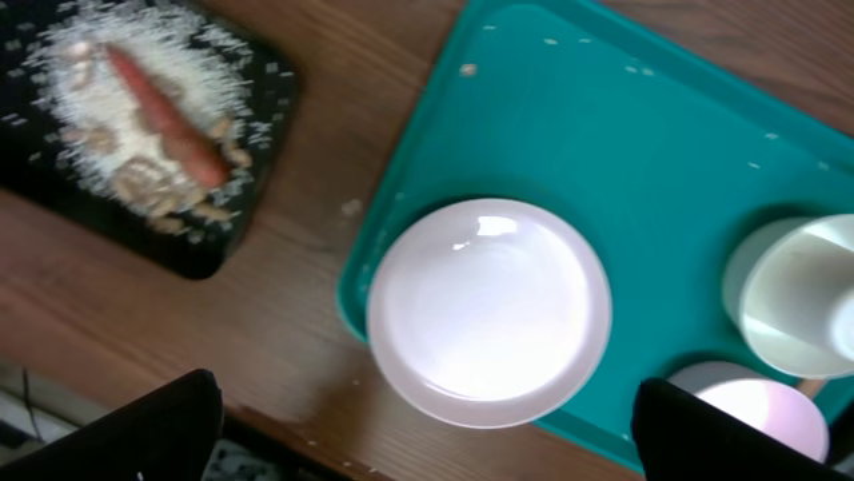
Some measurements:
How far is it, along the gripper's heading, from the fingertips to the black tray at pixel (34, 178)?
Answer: ~0.263 metres
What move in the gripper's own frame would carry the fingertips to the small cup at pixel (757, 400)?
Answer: Right: 0.243 metres, down: 0.172 metres and forward: 0.163 metres
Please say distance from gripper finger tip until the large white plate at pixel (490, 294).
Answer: ~0.261 metres
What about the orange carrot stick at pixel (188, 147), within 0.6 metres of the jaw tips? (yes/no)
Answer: Yes
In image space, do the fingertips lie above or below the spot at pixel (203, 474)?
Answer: Above
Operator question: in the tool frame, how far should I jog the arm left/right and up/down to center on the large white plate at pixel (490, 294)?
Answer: Right: 0.050 metres and down: 0.120 metres
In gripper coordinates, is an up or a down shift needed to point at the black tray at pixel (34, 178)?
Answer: Down
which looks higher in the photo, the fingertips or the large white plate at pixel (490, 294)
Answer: The large white plate at pixel (490, 294)
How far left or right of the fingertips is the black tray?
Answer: Left: 0.319 metres
